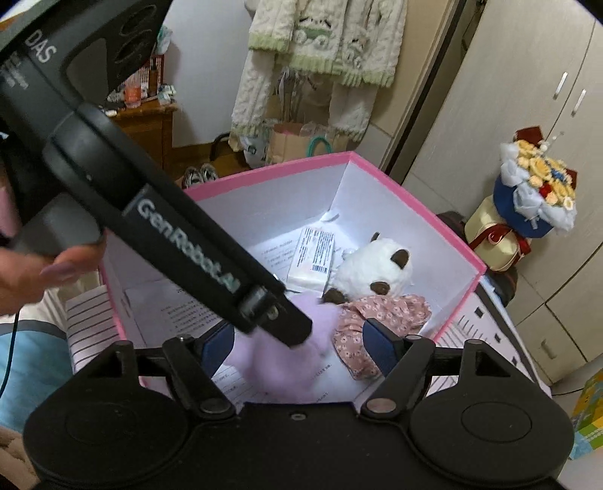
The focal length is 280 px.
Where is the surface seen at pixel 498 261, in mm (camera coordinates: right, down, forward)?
(549, -3, 626)

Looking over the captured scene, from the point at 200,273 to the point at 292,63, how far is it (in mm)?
927

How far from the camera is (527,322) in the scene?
2.493 feet

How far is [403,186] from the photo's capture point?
100.1 centimetres

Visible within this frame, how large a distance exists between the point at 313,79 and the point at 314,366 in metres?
1.323

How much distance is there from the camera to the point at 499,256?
612mm

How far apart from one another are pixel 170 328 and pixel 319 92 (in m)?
1.293

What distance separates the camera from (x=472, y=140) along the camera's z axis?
715mm

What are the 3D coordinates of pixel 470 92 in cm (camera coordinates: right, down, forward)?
(54.8, -53.9, 64.5)

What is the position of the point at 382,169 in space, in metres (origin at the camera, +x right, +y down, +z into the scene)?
(0.381, -0.412, 1.166)

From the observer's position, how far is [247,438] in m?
0.047

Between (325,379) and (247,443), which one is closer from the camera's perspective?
(247,443)

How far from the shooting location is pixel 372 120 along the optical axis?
1.088 m

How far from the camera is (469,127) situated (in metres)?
0.706

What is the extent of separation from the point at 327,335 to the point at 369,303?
49 mm

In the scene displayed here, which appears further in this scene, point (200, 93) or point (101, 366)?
point (200, 93)

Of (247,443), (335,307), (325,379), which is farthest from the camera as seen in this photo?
(335,307)

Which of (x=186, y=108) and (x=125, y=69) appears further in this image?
(x=186, y=108)

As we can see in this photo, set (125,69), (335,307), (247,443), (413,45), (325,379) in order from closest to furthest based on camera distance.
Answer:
(247,443), (125,69), (325,379), (335,307), (413,45)

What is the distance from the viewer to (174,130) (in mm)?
1307

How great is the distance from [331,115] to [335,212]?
924 mm

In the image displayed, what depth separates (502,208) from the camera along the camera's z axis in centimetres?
54.3

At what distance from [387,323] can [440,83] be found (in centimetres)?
90.8
